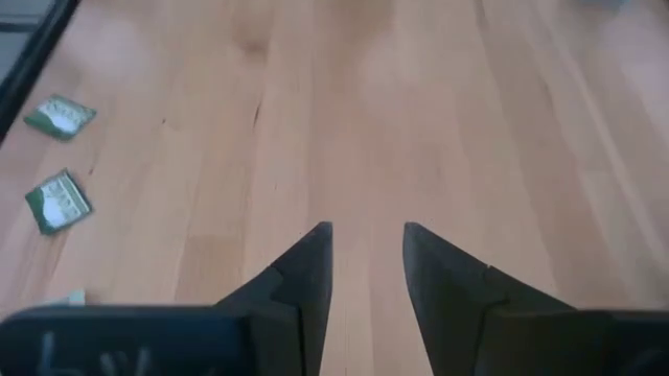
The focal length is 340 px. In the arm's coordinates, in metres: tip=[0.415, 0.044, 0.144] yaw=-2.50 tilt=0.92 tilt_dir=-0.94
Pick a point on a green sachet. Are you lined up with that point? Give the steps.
Green sachet: at (56, 200)
Going straight down, the gripper lands at: (347, 328)
Offset right in the picture ≈ -0.238 m
Offset up in the picture ≈ 0.096 m
Picture right, in the arm's axes = (cos(yaw), sin(yaw)) = (cos(-2.50), sin(-2.50)) = (-0.801, -0.598)
Picture up, in the arm's axes = (-sin(yaw), cos(yaw)) = (0.598, -0.801)
Move = offset right × picture right + offset up × picture up = -0.238 × (-0.801, -0.598) + 0.096 × (0.598, -0.801) = (0.248, 0.065) m
Goal = tip + move = (0.415, 0.044) + (0.248, 0.065) = (0.663, 0.109) m
Length of the move = √(0.248² + 0.065²) = 0.256 m
Lined up (within 0.02 m)? 0.256 ≥ 0.02, so no
